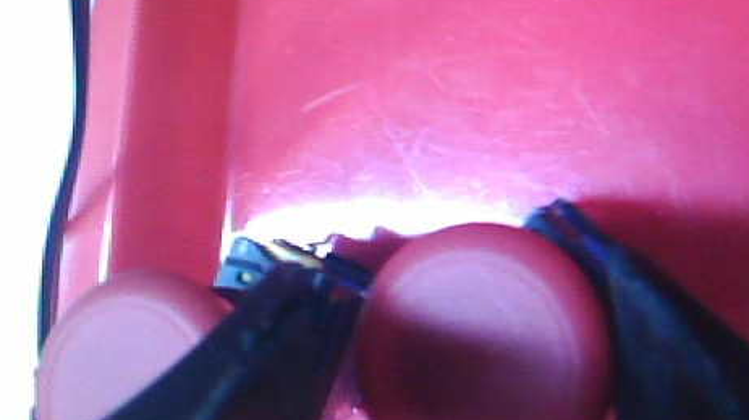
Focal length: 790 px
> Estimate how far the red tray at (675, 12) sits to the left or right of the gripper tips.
right 4.9 cm
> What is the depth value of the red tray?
18.8 cm
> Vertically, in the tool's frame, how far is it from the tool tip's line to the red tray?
up 2.4 cm
